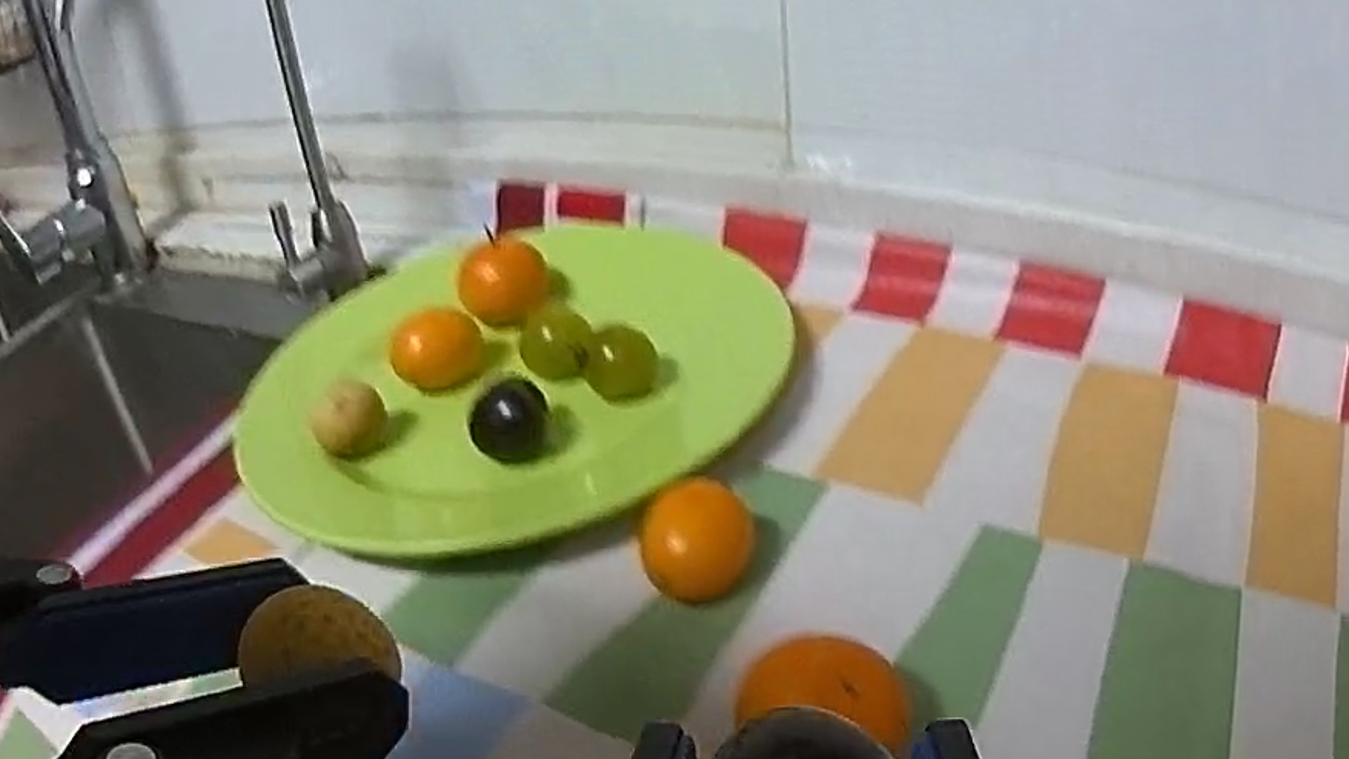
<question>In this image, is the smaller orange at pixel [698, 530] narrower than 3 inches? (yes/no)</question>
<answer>Yes.</answer>
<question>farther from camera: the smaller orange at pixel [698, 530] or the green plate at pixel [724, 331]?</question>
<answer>The green plate.</answer>
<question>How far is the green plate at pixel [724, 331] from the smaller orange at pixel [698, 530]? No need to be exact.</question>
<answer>5 inches.</answer>
